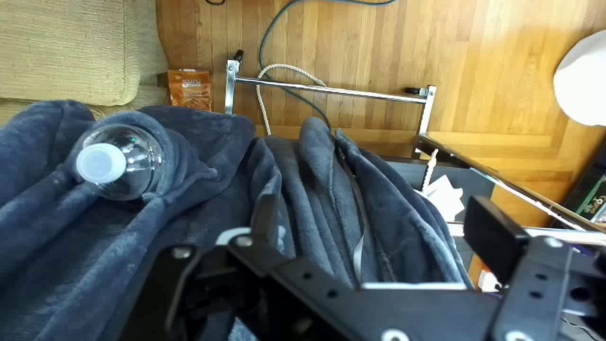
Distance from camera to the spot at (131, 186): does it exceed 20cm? yes
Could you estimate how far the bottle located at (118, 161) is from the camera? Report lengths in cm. 25.2cm from the camera.
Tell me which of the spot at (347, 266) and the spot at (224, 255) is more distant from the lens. The spot at (347, 266) is the farther one.
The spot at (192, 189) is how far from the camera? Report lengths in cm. Depth: 37.0cm.
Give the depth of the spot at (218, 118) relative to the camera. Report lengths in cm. 64.6cm from the camera.
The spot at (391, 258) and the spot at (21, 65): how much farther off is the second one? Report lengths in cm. The gap is 35.9cm.
